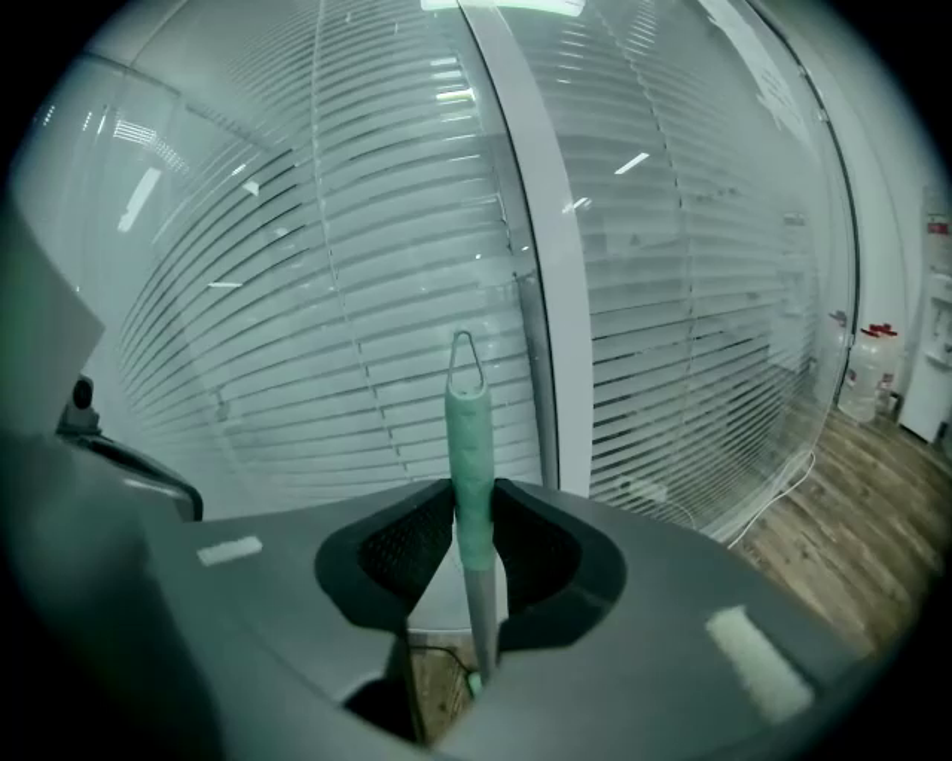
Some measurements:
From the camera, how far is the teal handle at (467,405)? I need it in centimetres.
Around 9.9 centimetres.
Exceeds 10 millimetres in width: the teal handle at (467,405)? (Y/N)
Y.
